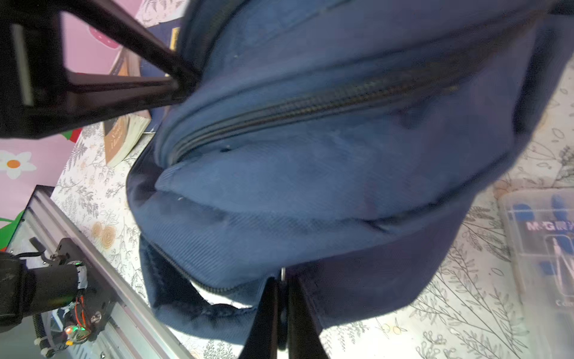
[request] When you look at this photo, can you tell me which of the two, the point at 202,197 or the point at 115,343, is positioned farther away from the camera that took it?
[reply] The point at 115,343
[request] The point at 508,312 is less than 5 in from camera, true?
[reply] No
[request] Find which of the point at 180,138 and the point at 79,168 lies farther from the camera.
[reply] The point at 79,168
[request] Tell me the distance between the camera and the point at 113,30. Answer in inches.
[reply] Approximately 2.8 in
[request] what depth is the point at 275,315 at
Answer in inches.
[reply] Approximately 2.7 in
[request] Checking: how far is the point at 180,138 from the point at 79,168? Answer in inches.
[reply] Approximately 21.4 in
